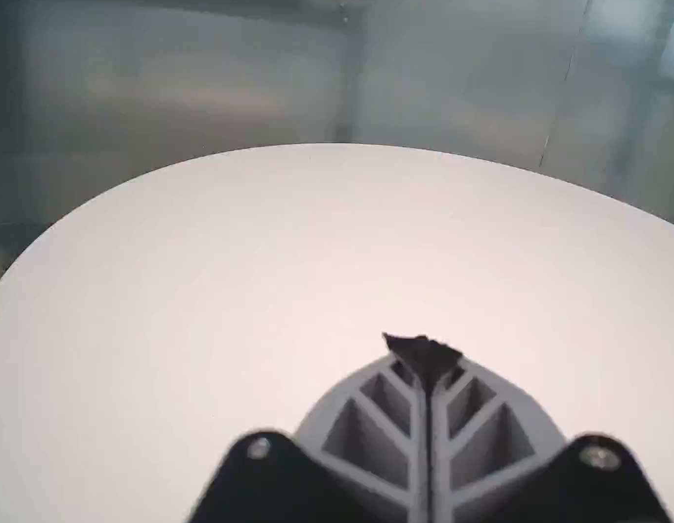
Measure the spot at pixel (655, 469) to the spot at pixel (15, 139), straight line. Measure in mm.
988 mm.
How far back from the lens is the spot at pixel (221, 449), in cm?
28.4 cm.
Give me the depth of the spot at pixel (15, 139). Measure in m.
0.807 m.
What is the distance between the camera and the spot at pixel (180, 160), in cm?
88.9 cm.
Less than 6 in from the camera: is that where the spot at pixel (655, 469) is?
No.
